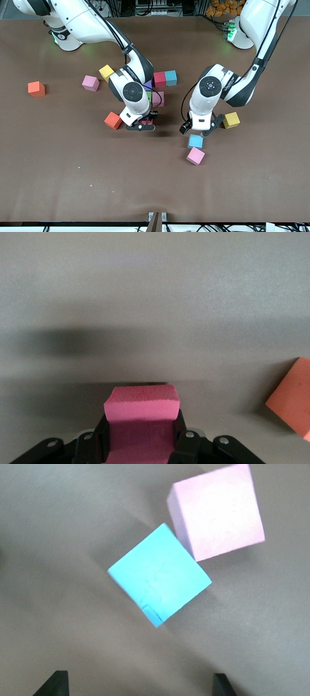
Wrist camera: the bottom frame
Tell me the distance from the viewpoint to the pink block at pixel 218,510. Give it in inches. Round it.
Depth: 8 inches.
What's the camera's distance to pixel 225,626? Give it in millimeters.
That's 262 millimeters.
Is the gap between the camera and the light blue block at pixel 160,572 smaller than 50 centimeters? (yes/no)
yes
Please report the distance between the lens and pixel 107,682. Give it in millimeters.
260 millimeters.
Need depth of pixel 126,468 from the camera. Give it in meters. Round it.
That's 0.25 meters.
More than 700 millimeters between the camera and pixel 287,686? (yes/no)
no
